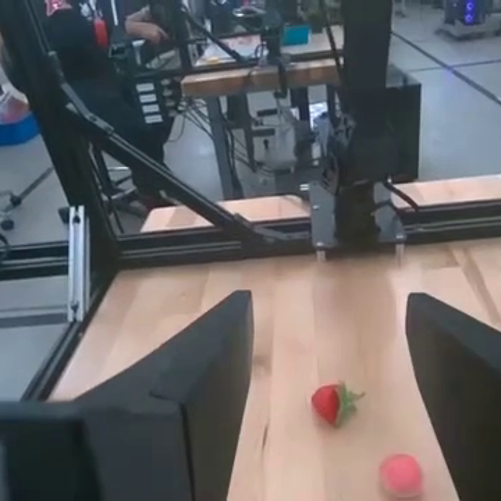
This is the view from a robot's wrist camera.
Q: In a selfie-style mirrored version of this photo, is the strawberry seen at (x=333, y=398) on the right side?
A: no
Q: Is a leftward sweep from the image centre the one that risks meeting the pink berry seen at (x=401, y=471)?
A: no
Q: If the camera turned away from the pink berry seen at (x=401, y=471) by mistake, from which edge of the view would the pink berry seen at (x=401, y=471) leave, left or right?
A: right
